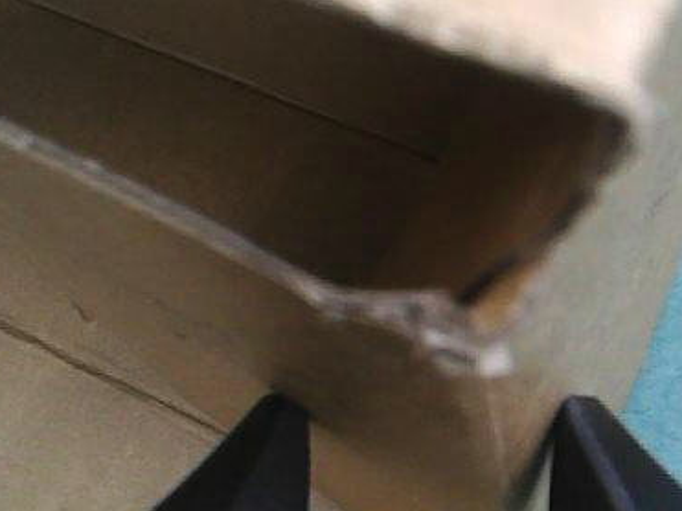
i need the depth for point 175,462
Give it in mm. Depth: 254 mm.
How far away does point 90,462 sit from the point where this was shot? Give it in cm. The depth is 25.9 cm.
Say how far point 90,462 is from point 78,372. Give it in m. They're about 0.026 m apart.
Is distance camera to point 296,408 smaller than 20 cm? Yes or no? Yes.
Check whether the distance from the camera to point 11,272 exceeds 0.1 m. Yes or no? Yes.
